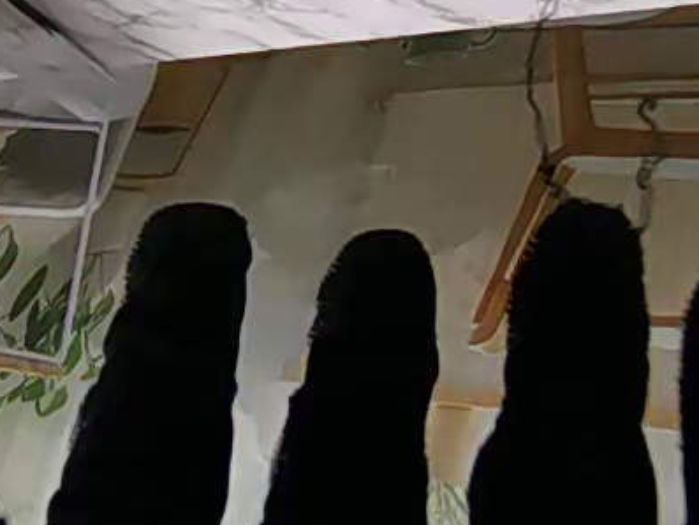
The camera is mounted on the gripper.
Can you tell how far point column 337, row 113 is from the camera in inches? 31.4 inches
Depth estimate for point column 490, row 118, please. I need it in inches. 28.4 inches
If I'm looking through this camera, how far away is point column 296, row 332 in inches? 28.0 inches
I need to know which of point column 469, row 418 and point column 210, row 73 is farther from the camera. point column 210, row 73
